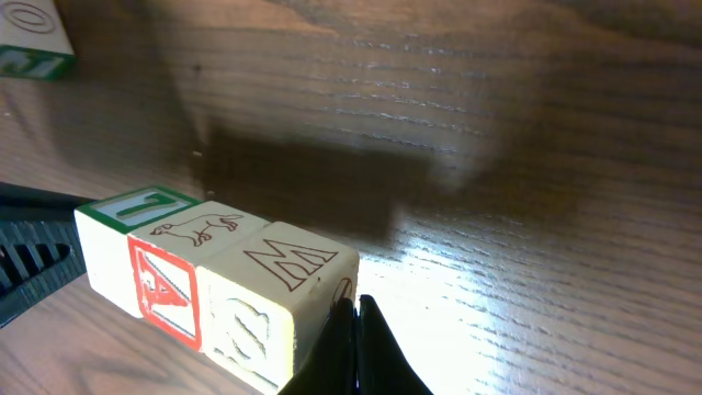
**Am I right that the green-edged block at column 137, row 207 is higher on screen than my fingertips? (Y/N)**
Y.

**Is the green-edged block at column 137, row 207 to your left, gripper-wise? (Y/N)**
Y.

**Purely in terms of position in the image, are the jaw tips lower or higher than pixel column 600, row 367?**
Higher.

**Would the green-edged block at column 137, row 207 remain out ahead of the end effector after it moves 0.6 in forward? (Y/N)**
Y.

